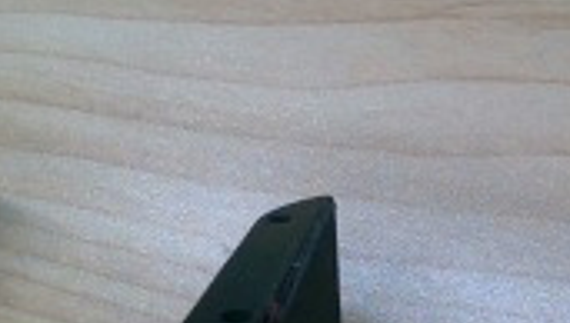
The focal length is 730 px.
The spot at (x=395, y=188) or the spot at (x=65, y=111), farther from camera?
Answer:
The spot at (x=65, y=111) sits farther back.
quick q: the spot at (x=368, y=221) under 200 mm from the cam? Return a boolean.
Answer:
True
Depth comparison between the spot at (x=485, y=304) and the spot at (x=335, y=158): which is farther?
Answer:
Looks like the spot at (x=335, y=158).
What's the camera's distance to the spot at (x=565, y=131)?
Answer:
Somewhere near 122 mm.
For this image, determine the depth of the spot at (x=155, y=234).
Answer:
I'd estimate 126 mm.
